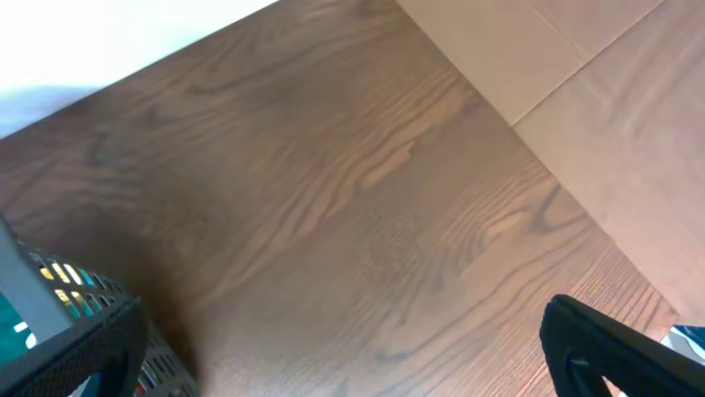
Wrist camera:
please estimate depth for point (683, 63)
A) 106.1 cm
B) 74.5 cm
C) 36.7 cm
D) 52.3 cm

C

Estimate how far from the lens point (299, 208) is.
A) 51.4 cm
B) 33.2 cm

A

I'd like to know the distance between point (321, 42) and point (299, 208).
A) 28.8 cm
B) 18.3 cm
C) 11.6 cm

A

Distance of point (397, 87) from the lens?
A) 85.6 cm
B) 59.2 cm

B

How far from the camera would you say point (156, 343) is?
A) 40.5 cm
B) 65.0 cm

A

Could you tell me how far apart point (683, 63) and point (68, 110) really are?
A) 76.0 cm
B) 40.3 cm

A

